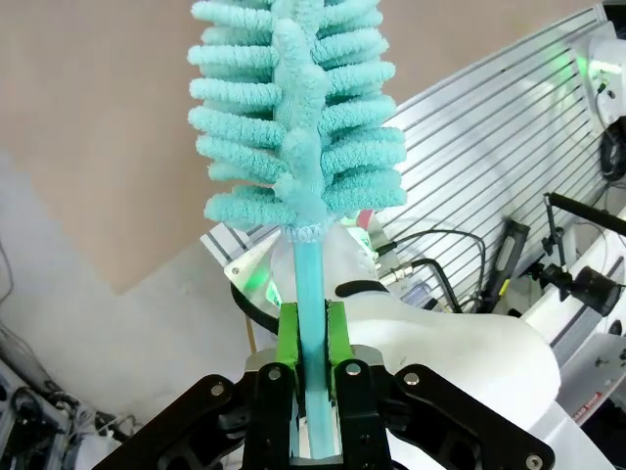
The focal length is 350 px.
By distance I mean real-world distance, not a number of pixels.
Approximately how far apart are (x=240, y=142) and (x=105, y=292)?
1.358m

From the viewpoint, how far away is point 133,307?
123.5cm

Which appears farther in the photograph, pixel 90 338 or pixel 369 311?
pixel 90 338

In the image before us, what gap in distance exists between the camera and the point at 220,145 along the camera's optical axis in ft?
0.324

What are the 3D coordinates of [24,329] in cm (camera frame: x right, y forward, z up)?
(-128.6, 112.8, -34.9)

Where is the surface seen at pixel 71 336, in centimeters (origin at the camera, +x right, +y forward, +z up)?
(-104.6, 120.3, -36.6)

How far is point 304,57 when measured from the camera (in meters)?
0.087

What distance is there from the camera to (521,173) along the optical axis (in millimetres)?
631

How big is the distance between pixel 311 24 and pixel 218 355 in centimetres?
149.9

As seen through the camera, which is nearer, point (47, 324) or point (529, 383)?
point (529, 383)

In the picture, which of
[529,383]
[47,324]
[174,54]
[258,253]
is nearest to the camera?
[529,383]

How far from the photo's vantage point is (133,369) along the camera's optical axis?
1.345m

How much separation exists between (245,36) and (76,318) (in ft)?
4.922

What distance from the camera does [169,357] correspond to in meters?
1.367

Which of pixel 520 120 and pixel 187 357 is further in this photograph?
pixel 187 357

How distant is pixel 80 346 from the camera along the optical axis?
1229mm

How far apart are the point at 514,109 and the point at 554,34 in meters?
0.234

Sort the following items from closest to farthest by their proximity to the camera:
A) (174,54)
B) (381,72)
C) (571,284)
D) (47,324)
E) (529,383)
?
(381,72) < (529,383) < (174,54) < (571,284) < (47,324)

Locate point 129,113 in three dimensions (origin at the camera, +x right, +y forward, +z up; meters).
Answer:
(-0.184, 0.290, 0.131)

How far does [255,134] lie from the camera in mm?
96

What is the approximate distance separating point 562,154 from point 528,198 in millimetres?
152

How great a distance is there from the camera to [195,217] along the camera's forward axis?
352 millimetres

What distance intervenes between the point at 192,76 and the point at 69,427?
182.0 centimetres
